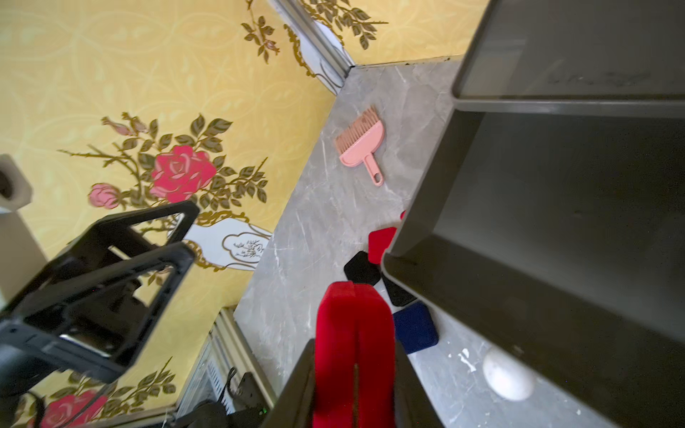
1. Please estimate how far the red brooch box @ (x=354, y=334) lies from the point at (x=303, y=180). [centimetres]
About 59.5 cm
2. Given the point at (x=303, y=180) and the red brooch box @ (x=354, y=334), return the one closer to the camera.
The red brooch box @ (x=354, y=334)
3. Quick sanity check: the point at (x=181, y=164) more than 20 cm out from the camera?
Yes
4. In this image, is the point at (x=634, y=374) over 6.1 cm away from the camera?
Yes
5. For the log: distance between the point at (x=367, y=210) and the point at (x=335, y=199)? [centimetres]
About 9.3 cm
